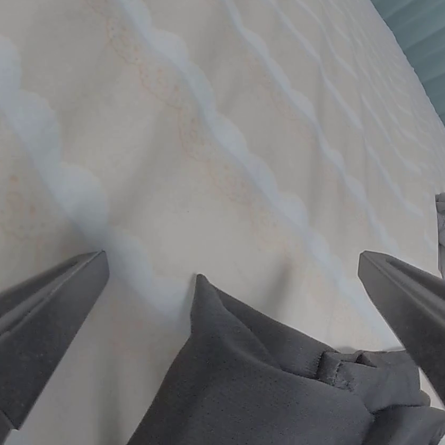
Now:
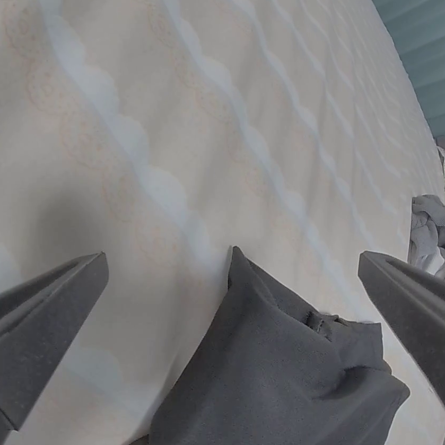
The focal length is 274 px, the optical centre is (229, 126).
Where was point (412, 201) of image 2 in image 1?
[436, 199]
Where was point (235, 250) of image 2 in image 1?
[200, 279]
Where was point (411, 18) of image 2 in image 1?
[410, 11]
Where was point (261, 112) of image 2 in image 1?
[235, 94]
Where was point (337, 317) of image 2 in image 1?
[361, 353]
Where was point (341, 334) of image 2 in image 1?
[366, 377]
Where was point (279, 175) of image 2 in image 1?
[265, 174]
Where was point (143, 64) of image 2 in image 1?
[64, 34]
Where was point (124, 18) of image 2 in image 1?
out of view
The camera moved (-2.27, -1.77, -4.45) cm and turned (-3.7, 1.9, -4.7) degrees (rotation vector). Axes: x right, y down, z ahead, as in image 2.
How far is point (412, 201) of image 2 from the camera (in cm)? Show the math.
Same point in image 1: (436, 199)
Lens distortion: too large to triangulate
Depth by eye ≈ 45.7 cm
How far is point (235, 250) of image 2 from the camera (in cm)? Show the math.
Same point in image 1: (200, 279)
Lens distortion: too large to triangulate
Depth by eye ≈ 14.5 cm
